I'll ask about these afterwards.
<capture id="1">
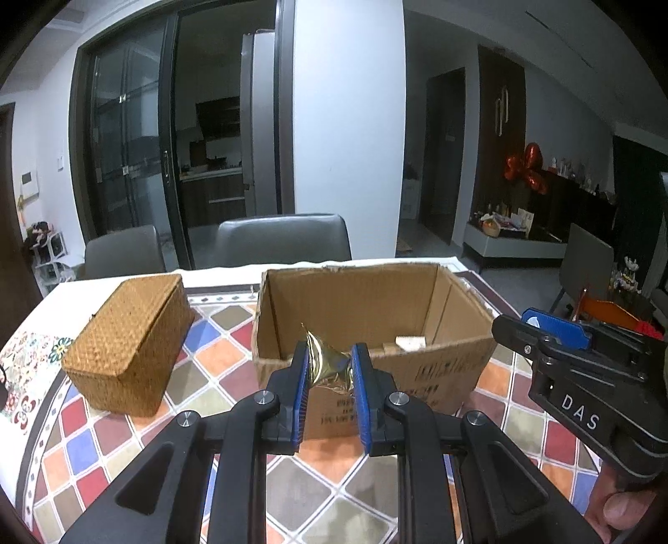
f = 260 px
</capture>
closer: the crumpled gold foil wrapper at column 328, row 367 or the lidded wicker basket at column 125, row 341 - the crumpled gold foil wrapper
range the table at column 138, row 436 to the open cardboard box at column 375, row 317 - 0.38 m
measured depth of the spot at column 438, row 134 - 2.63 m
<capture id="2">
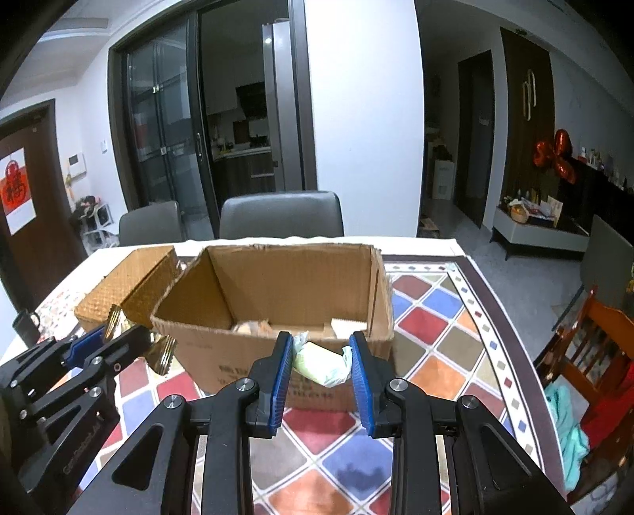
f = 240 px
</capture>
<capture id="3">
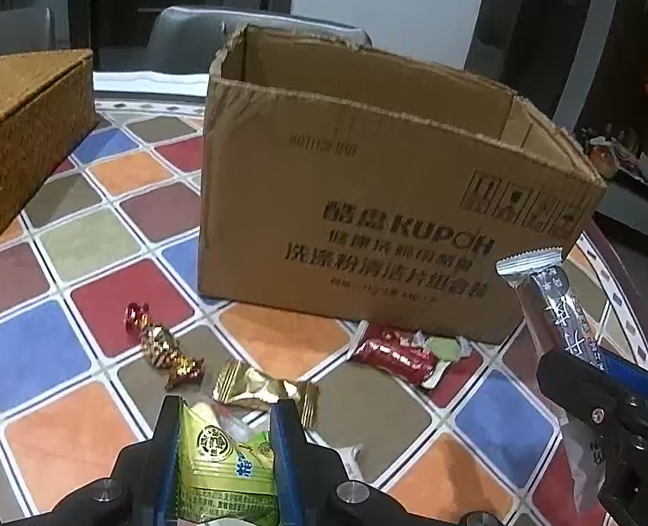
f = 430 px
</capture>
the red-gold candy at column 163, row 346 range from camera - 0.22 m
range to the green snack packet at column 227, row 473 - 0.09 m
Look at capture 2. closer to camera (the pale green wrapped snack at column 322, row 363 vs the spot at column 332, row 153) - the pale green wrapped snack at column 322, row 363
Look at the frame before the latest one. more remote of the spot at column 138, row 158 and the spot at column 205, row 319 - the spot at column 138, row 158
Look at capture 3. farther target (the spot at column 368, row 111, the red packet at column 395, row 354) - the red packet at column 395, row 354
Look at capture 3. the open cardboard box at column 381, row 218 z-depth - 0.23 m
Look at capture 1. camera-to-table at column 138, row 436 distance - 0.23 m
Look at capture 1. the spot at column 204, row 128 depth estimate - 2.67 m
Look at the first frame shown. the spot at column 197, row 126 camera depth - 2.65 m
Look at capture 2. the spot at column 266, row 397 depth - 0.07 m
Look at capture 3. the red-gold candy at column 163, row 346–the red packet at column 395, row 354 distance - 0.14 m
